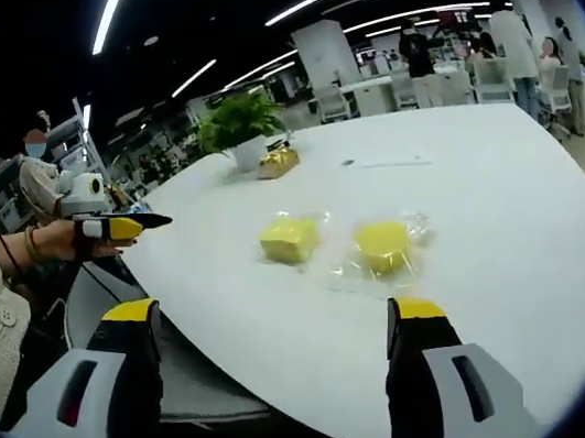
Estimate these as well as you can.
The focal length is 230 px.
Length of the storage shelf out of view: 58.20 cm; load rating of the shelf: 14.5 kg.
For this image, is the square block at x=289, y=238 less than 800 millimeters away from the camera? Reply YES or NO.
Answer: YES
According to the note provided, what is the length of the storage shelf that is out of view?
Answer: 58.20 cm
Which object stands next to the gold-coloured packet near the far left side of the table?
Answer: A green potted plant stands next to the gold-coloured packet.
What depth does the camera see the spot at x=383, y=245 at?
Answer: 296 millimeters
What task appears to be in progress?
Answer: Apparently handling items on a table with grippers.
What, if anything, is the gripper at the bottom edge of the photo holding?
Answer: The gripper is not holding anything.
